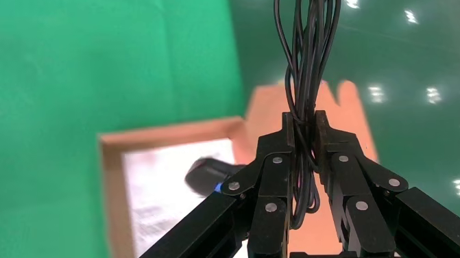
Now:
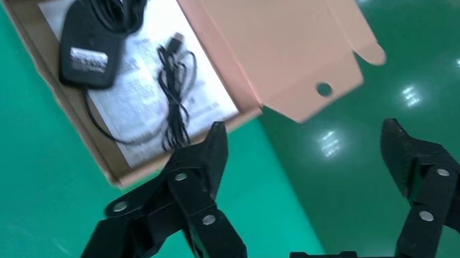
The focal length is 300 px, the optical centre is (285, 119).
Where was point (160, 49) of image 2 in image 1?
hidden
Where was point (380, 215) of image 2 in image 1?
out of view
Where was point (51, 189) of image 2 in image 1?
out of view
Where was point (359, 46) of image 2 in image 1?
hidden
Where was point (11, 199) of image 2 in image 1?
out of view
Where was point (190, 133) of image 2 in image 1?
out of view
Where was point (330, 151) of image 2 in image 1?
out of view
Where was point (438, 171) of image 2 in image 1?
on the gripper
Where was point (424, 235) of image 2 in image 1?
on the gripper
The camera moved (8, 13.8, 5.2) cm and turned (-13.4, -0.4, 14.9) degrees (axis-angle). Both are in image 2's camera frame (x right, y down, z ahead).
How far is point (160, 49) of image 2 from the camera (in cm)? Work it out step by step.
In image 1: hidden, so can't triangulate
Depth ≈ 38.1 cm
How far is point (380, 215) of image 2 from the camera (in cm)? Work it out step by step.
In image 1: out of view, so can't triangulate
Depth ≈ 49.1 cm
